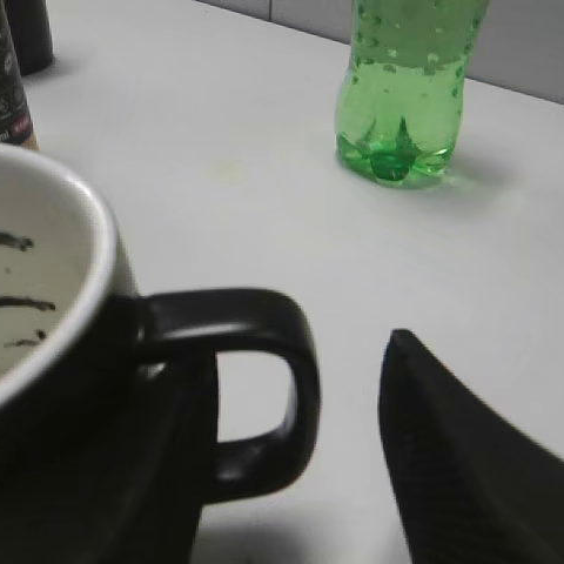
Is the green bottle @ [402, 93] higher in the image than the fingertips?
Yes.
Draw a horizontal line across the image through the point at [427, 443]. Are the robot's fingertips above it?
Yes.
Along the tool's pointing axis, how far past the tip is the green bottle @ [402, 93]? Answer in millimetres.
Still 158 mm.
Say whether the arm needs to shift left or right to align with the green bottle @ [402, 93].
It's right for the green bottle @ [402, 93].
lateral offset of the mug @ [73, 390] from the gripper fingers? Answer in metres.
Around 0.031 m left.
